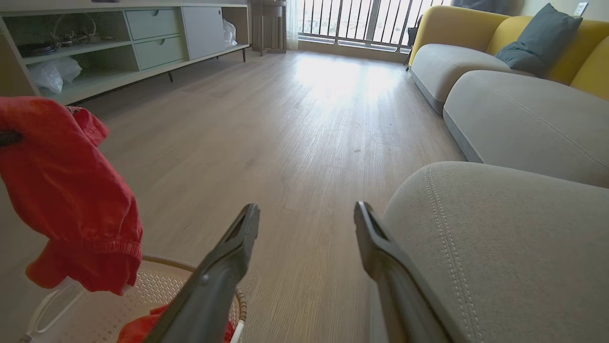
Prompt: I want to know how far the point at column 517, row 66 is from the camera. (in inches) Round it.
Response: 50 in

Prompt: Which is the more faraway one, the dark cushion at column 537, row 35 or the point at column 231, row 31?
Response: The point at column 231, row 31

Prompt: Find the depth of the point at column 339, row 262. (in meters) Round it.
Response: 0.62 m

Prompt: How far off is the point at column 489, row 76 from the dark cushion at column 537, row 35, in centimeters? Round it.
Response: 61 cm

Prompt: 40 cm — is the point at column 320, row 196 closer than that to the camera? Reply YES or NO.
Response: NO

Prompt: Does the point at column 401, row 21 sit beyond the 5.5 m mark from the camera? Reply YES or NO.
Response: NO

